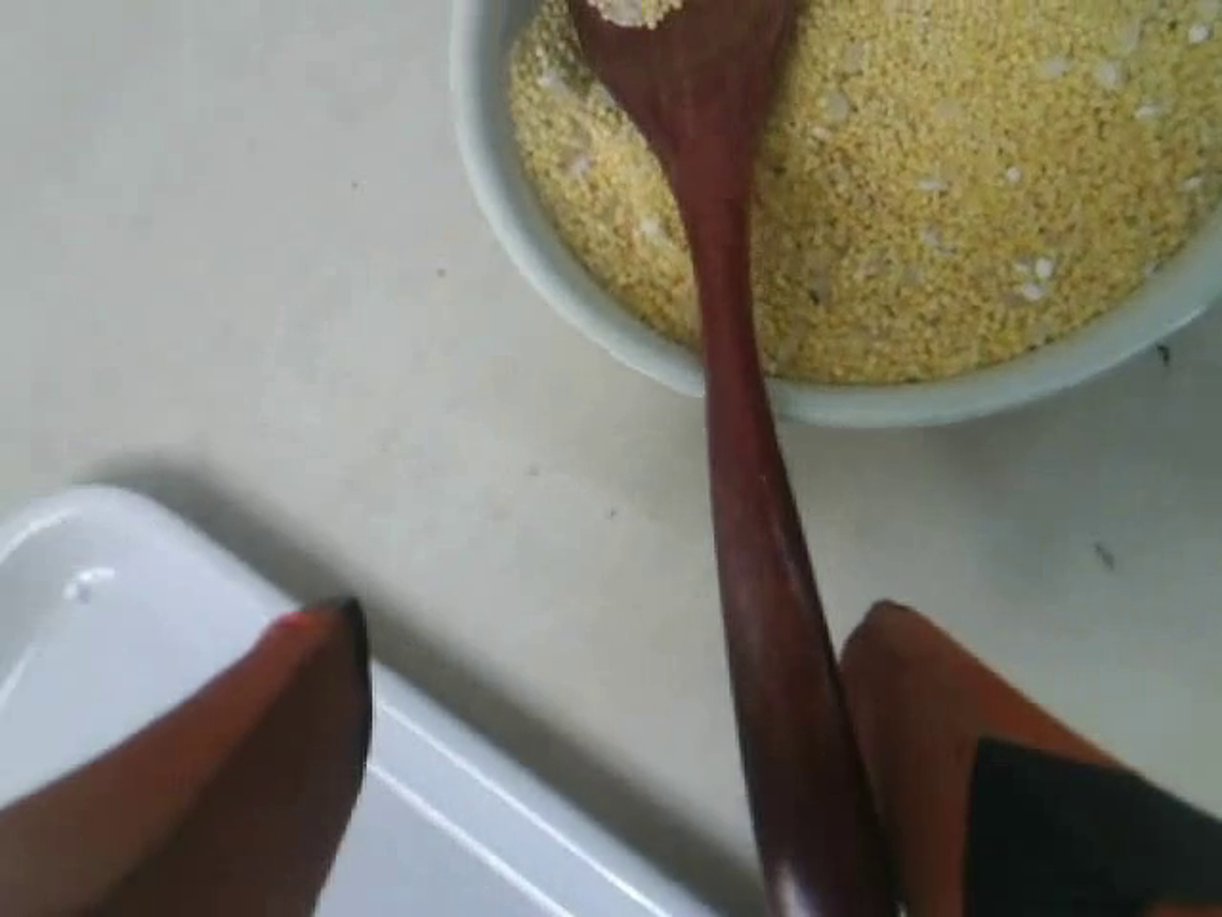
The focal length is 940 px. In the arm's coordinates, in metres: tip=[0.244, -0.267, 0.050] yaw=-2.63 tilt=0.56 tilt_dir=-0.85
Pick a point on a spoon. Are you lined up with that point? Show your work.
Spoon: at (755, 518)
Where the gripper would land: (658, 643)
Gap right in the picture ≈ 0.017 m
Gap up in the picture ≈ 0.018 m
Picture right, in the arm's axes = (cos(yaw), sin(yaw)) = (cos(-2.63), sin(-2.63)) = (-0.872, -0.490)
Picture up, in the arm's axes = (-sin(yaw), cos(yaw)) = (0.490, -0.872)
Move = gap right × picture right + gap up × picture up = 0.017 × (-0.872, -0.490) + 0.018 × (0.490, -0.872) = (-0.006, -0.024) m
New position = tip + move = (0.244, -0.267) + (-0.006, -0.024) = (0.238, -0.291) m
Length of the move = √((-0.006)² + (-0.024)²) = 0.025 m
Lined up (within 0.02 m)? 0.025 ≥ 0.02, so no
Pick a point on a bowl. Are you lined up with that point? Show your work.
Bowl: at (575, 287)
Where the gripper would land: (658, 643)
Gap right in the picture ≈ -0.009 m
Gap up in the picture ≈ 0.054 m
Picture right, in the arm's axes = (cos(yaw), sin(yaw)) = (cos(-2.63), sin(-2.63)) = (-0.872, -0.490)
Picture up, in the arm's axes = (-sin(yaw), cos(yaw)) = (0.490, -0.872)
Move = gap right × picture right + gap up × picture up = -0.009 × (-0.872, -0.490) + 0.054 × (0.490, -0.872) = (0.034, -0.043) m
New position = tip + move = (0.244, -0.267) + (0.034, -0.043) = (0.278, -0.310) m
Length of the move = √(0.034² + (-0.043)²) = 0.055 m
Lined up (within 0.02 m)? 0.055 ≥ 0.02, so no
